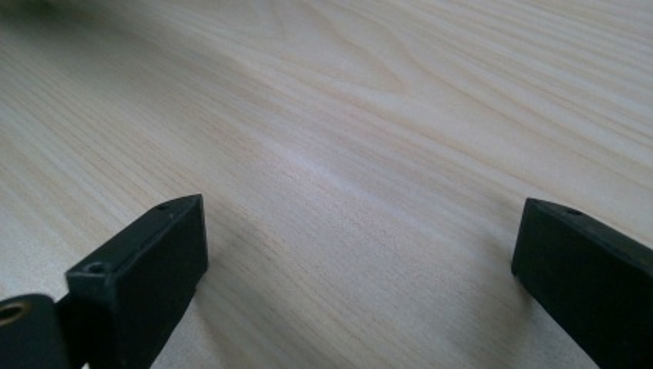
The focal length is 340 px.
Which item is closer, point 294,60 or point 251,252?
point 251,252

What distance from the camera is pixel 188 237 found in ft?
0.245

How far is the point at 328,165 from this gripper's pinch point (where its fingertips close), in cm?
1.6

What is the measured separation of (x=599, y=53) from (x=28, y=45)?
0.244 m

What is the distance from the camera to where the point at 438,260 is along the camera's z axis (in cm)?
10.1

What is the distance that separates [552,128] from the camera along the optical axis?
0.123 metres

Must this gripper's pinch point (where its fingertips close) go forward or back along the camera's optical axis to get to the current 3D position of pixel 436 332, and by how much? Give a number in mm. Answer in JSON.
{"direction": "back", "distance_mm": 21}

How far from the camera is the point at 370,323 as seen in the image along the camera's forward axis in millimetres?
93

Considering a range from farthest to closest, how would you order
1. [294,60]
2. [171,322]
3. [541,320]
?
[294,60] → [541,320] → [171,322]

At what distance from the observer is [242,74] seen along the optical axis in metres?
0.136

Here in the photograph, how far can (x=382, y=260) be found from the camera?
0.101 metres

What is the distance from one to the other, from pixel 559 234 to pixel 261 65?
0.118 meters

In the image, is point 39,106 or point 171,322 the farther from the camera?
point 39,106

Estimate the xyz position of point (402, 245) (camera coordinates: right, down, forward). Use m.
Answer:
(0.024, 0.019, 0.103)

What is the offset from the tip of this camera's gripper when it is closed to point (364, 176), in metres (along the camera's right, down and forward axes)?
(0.004, -0.009, 0.002)

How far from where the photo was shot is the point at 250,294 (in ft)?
0.317

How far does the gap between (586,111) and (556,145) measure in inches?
0.87

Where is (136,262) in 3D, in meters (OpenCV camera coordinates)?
(-0.033, 0.014, 0.058)

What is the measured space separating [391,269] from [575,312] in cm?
4.5

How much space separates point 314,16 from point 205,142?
0.079 m

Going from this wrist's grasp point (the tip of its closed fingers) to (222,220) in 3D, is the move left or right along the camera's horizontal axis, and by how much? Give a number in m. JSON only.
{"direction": "left", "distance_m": 0.042}

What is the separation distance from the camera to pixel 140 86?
0.133 metres

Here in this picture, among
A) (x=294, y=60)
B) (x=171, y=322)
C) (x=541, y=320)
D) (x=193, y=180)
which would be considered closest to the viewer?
(x=171, y=322)

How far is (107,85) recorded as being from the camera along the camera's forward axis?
0.133 metres

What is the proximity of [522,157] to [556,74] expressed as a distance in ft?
0.154

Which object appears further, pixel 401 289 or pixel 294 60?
pixel 294 60

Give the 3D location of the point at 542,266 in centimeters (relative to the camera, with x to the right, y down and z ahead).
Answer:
(4.9, 1.9, 7.5)
